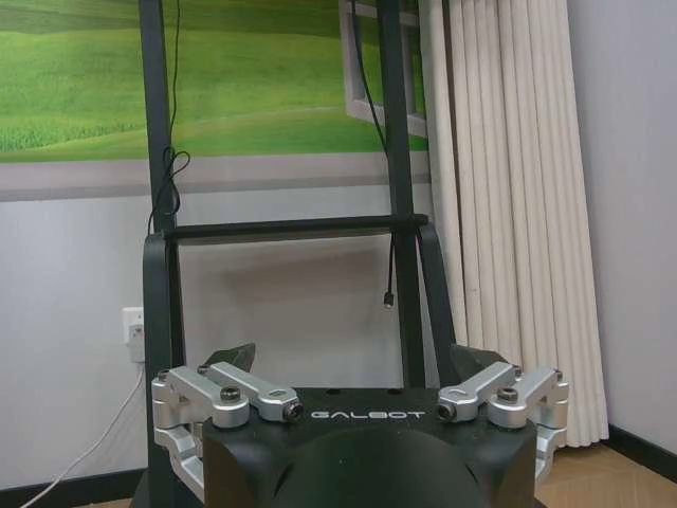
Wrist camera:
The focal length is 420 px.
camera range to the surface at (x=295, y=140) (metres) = 1.01
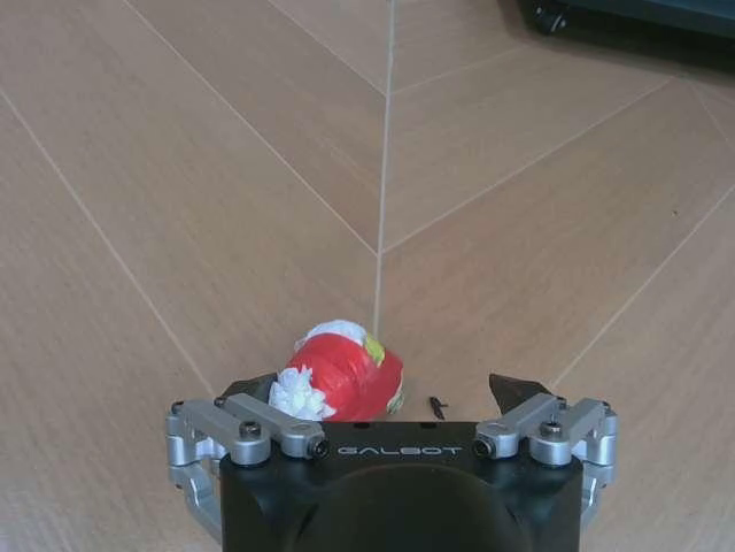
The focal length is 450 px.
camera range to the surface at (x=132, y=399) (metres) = 0.23
